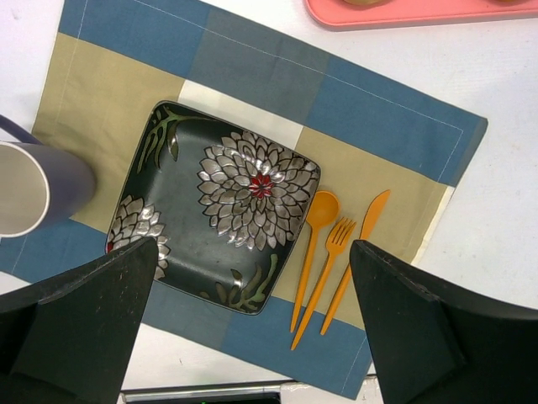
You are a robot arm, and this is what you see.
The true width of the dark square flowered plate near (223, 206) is 19.4 centimetres.
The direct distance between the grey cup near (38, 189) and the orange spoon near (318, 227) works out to 31.1 centimetres.
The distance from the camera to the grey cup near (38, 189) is 35.4 centimetres.
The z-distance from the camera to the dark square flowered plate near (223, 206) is 37.0 centimetres.
